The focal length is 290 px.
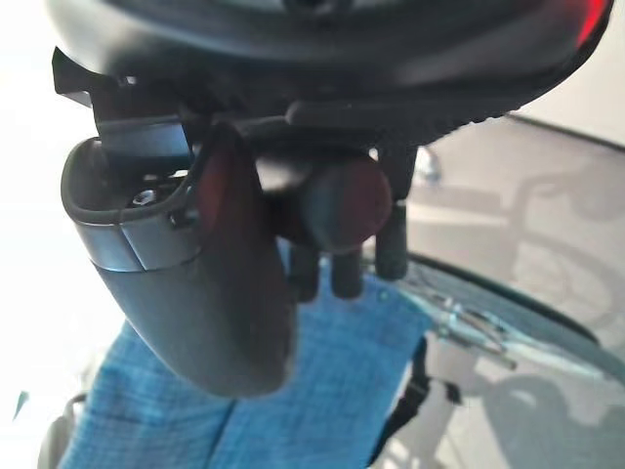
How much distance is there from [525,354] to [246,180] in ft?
0.750

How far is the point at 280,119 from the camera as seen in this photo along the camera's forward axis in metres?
0.068

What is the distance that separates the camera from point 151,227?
0.051m

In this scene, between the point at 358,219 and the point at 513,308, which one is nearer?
the point at 358,219

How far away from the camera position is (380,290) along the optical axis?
0.271m

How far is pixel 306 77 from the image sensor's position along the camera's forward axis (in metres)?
0.049

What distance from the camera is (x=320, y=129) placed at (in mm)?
72

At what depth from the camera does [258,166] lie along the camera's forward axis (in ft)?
0.265

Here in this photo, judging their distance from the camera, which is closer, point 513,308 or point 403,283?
point 513,308

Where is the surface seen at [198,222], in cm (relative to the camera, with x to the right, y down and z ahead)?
(-2.1, -0.4, 5.5)

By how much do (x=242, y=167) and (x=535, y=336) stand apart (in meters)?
0.184

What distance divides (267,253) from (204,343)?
0.088 feet

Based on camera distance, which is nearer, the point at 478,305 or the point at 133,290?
the point at 133,290

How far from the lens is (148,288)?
0.199 feet

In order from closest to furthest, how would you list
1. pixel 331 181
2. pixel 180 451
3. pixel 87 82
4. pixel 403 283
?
pixel 87 82 < pixel 331 181 < pixel 180 451 < pixel 403 283

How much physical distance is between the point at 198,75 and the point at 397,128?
4.1 cm

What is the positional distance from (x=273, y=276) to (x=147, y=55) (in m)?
0.054

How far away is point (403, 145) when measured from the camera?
0.076 m

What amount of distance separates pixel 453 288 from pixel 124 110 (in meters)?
0.167

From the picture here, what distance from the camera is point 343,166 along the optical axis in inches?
2.88

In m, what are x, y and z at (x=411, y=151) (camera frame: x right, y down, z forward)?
(0.035, -0.032, 0.104)

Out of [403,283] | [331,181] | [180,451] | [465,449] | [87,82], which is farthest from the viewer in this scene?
[465,449]

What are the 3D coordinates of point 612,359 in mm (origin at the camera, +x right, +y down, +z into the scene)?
(173, 67, 166)
